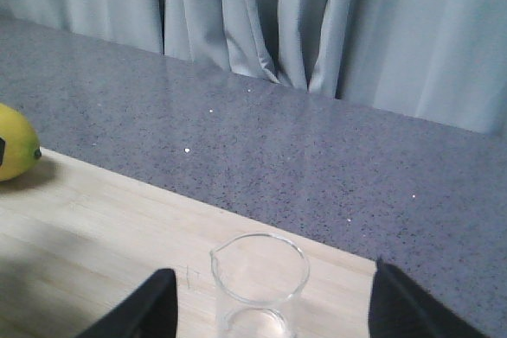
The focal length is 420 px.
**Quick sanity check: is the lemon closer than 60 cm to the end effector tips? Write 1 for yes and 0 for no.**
1

